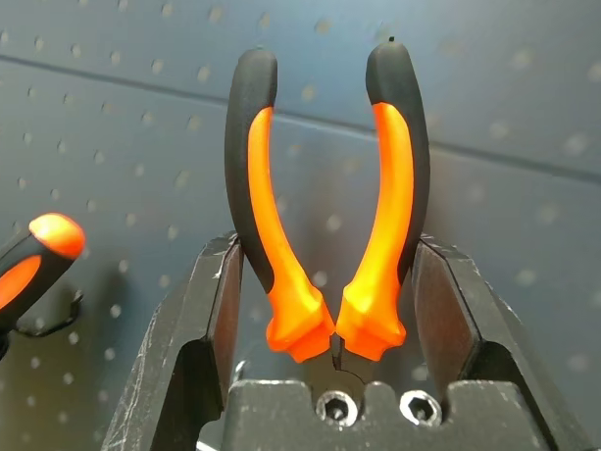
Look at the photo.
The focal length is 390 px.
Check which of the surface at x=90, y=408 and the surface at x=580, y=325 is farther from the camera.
surface at x=90, y=408

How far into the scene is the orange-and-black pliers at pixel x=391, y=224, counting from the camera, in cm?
12.6

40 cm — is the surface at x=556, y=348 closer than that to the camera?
yep

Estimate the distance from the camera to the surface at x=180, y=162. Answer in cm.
18.4

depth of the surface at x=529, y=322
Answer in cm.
14.7

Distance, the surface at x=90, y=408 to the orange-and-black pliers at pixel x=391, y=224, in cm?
20.0

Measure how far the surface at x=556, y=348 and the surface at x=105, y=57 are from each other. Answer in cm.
23.6

